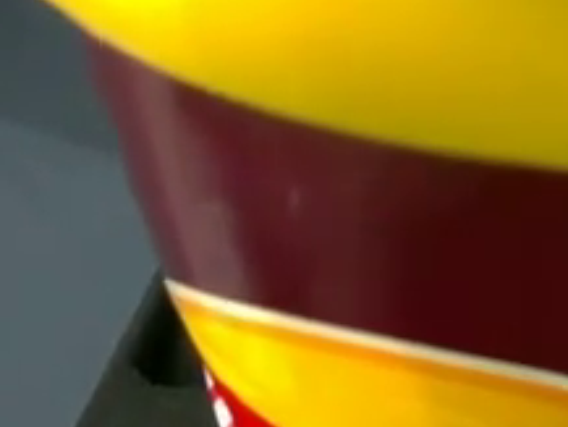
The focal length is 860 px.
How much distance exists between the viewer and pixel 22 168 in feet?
0.94

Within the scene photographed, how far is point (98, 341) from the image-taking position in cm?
24.9

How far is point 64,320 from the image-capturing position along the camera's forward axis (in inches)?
9.97

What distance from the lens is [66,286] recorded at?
0.26 meters

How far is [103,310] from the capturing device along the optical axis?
10.05 inches
